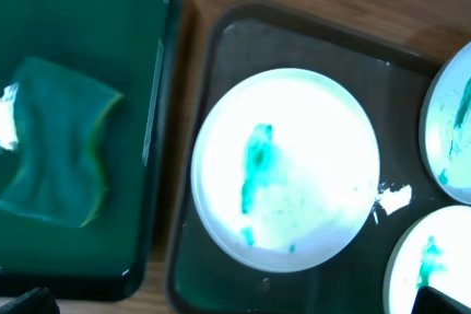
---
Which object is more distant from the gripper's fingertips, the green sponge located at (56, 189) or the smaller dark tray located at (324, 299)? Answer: the smaller dark tray
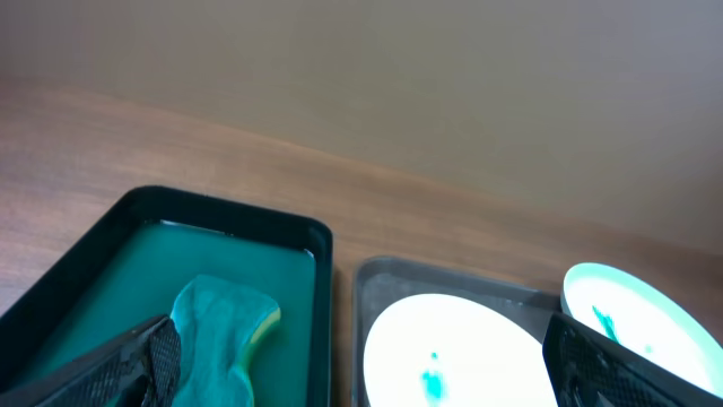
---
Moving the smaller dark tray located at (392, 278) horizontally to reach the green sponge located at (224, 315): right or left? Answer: left
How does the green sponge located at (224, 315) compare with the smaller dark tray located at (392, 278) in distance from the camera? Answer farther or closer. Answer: closer
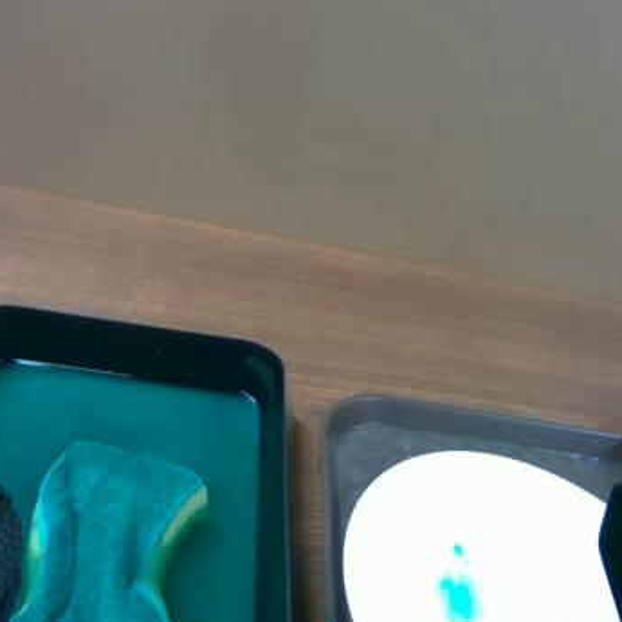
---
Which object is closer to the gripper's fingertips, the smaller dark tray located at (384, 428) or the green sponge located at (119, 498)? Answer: the green sponge
